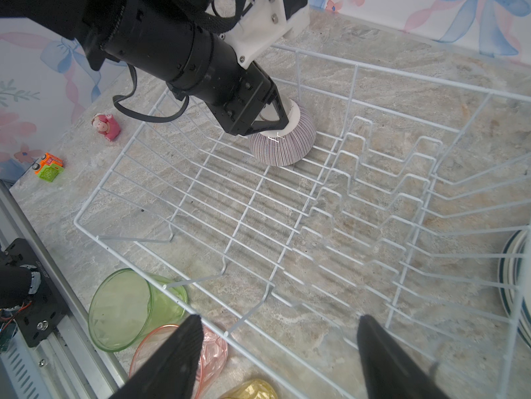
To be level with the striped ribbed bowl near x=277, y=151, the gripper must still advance 26 cm.
